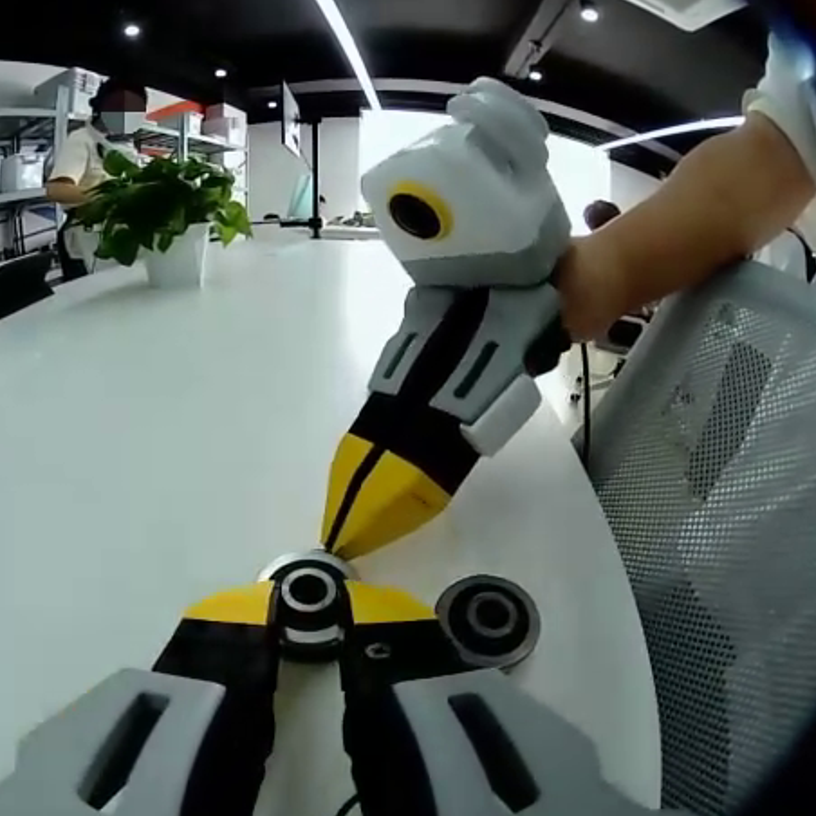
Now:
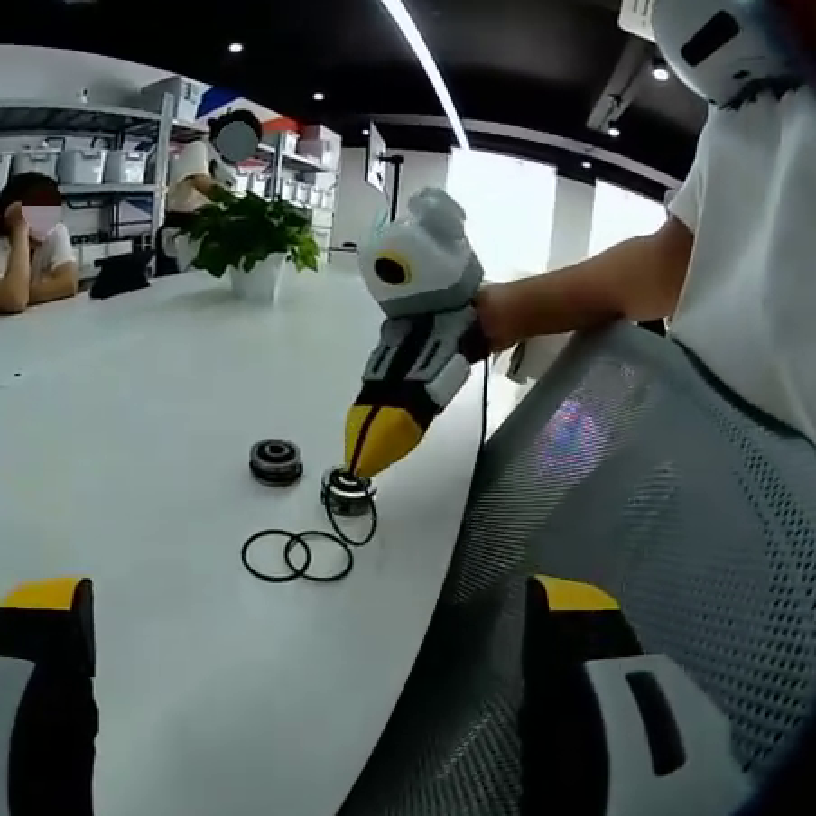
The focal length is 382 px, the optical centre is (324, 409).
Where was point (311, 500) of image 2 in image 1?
hidden
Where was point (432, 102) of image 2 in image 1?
[342, 65]
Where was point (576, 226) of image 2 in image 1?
hidden
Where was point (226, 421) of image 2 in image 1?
[171, 501]
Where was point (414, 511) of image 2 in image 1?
[572, 613]
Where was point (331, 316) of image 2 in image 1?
[277, 290]
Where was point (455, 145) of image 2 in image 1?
[366, 107]
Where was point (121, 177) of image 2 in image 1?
[19, 184]
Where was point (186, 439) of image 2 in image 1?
[106, 562]
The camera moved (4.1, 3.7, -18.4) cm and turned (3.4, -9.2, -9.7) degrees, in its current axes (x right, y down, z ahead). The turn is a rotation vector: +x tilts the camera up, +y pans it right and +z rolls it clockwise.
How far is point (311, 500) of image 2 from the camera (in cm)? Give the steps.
In image 1: hidden, so can't triangulate
Estimated depth ≈ 28.6 cm
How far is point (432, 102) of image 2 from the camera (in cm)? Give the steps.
In image 1: (342, 65)
Lens distortion: too large to triangulate
Estimated depth ≈ 360.0 cm
